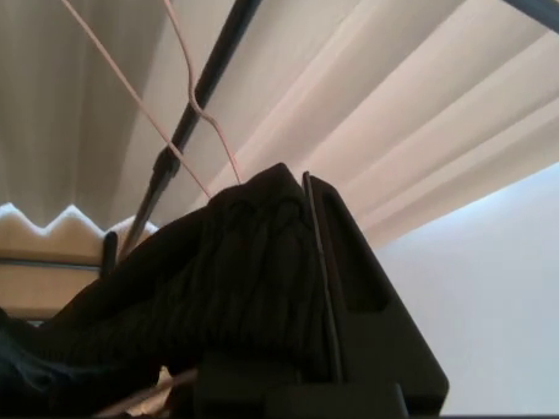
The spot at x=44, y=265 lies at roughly 110 cm from the camera.
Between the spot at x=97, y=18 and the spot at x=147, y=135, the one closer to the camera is the spot at x=97, y=18.
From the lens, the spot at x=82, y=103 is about 76 cm away.
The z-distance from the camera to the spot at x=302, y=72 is 64 cm.
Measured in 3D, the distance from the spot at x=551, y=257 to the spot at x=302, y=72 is 83 cm.
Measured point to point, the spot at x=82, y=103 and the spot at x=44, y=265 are 57 cm apart.
